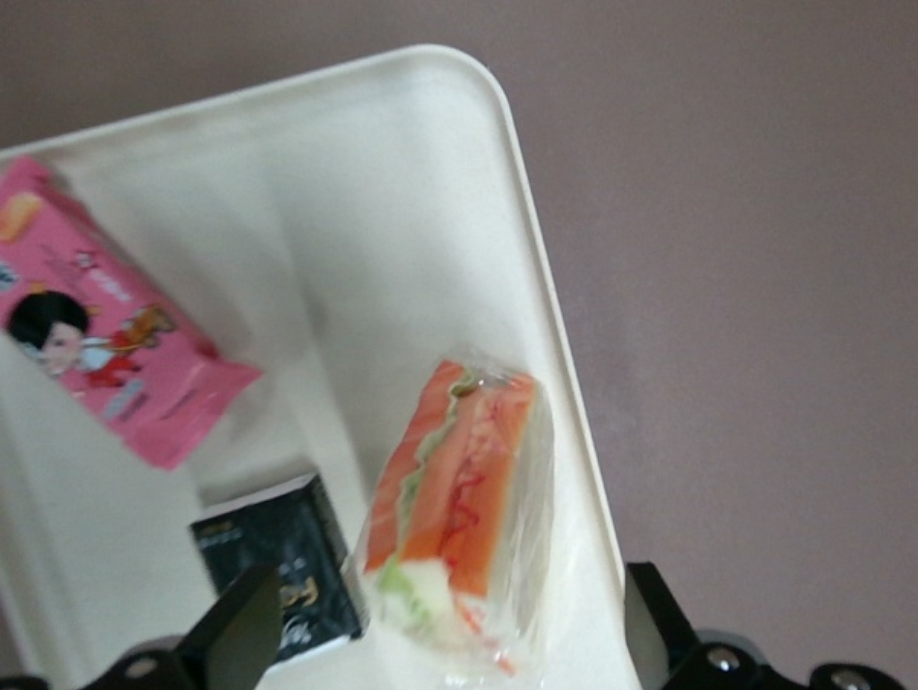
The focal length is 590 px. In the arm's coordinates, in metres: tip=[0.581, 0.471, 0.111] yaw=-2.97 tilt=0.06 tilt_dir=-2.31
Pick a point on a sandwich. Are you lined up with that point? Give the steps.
Sandwich: pixel (456, 512)
Going straight down, the gripper lands at: (458, 557)
Gap right in the picture ≈ -0.001 m
Gap up in the picture ≈ 0.008 m
Picture right, in the arm's axes = (cos(yaw), sin(yaw)) = (cos(-2.97), sin(-2.97)) = (-0.985, -0.171)
Picture up, in the arm's axes = (-sin(yaw), cos(yaw)) = (0.171, -0.985)
Move = gap right × picture right + gap up × picture up = -0.001 × (-0.985, -0.171) + 0.008 × (0.171, -0.985) = (0.002, -0.008) m
Target = tip + move = (0.581, 0.471) + (0.002, -0.008) = (0.583, 0.463) m
Distance to move = √(0.002² + (-0.008)²) = 0.008 m
Lined up (within 0.02 m)? 0.008 < 0.02, so yes
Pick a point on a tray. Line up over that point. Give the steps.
Tray: pixel (519, 199)
Going straight down, the gripper lands at: (458, 557)
Gap right in the picture ≈ 0.027 m
Gap up in the picture ≈ 0.117 m
Picture right, in the arm's axes = (cos(yaw), sin(yaw)) = (cos(-2.97), sin(-2.97)) = (-0.985, -0.171)
Picture up, in the arm's axes = (-sin(yaw), cos(yaw)) = (0.171, -0.985)
Move = gap right × picture right + gap up × picture up = 0.027 × (-0.985, -0.171) + 0.117 × (0.171, -0.985) = (-0.007, -0.120) m
Target = tip + move = (0.581, 0.471) + (-0.007, -0.120) = (0.574, 0.351) m
Distance to move = √((-0.007)² + (-0.120)²) = 0.120 m
Lined up to begin with (within 0.02 m)? 0.120 ≥ 0.02, so no
